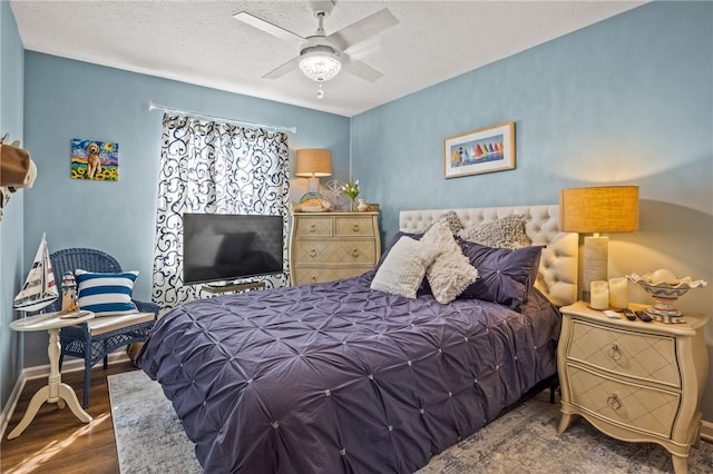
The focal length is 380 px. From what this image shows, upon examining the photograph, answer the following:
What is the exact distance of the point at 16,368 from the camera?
284cm

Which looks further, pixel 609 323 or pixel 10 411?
pixel 10 411

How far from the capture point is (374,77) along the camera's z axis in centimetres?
282

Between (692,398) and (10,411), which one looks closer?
(692,398)

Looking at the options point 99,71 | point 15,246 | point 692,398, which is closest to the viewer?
point 692,398

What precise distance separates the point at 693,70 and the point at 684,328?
158 centimetres

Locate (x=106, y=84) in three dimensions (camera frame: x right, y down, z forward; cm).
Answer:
(-228, -140, 343)

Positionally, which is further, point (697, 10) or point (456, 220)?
point (456, 220)

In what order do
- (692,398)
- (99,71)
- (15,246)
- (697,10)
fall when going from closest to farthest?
1. (692,398)
2. (697,10)
3. (15,246)
4. (99,71)

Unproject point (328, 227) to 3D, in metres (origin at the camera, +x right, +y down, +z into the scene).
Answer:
(-0.32, -0.11, 4.18)

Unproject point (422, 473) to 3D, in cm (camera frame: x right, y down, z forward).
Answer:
(33, 117, 186)

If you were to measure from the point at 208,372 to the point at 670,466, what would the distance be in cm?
233

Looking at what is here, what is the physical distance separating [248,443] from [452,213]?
2.73 meters

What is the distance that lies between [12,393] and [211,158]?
8.13ft

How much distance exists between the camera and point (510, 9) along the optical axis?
2.51 m

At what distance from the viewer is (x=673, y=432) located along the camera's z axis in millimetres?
1815

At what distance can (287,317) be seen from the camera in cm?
209

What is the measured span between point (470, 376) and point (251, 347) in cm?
110

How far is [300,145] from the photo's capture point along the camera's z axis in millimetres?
4664

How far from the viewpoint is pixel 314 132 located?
4.77m

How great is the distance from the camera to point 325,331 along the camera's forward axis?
1843mm

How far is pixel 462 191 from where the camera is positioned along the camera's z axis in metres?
3.63

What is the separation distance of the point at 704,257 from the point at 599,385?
1006 mm
